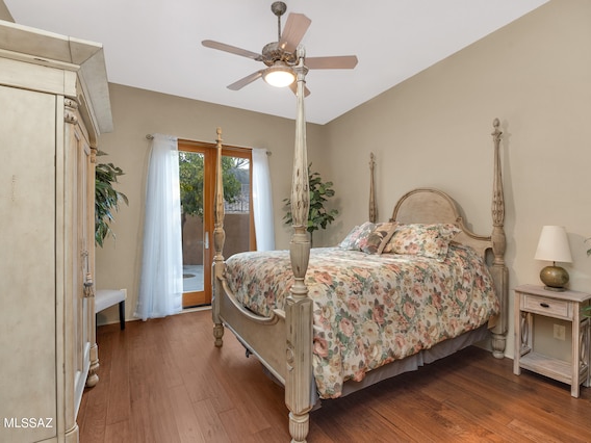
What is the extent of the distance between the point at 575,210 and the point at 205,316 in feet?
12.5

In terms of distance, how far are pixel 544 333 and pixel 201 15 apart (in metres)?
3.73

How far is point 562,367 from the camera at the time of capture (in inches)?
83.8

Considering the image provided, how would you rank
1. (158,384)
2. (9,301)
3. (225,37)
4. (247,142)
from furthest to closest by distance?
(247,142), (225,37), (158,384), (9,301)

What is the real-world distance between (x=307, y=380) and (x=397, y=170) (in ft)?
9.38

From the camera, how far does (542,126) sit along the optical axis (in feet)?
7.87

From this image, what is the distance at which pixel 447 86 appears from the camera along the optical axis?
3098mm

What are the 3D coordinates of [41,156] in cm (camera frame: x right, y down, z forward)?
(-103, -26, 121)

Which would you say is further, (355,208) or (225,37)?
(355,208)

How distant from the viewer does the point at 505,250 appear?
2604 millimetres

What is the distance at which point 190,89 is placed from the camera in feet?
12.2

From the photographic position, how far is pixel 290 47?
83.2 inches

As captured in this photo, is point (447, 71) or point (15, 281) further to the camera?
point (447, 71)

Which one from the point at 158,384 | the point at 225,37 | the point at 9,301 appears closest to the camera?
the point at 9,301

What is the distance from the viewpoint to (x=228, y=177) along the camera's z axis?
14.5 ft

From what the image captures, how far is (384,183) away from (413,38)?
1635mm

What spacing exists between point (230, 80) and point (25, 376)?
3237mm

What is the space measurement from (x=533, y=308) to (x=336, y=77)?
9.49 ft

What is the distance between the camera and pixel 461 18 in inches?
97.4

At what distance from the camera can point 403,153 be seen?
3.61 m

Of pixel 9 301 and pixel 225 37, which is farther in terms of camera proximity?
pixel 225 37

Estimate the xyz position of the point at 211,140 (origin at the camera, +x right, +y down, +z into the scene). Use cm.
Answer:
(-115, -111, 411)

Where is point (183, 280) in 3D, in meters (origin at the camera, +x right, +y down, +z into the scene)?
(-1.53, 0.80, 4.09)
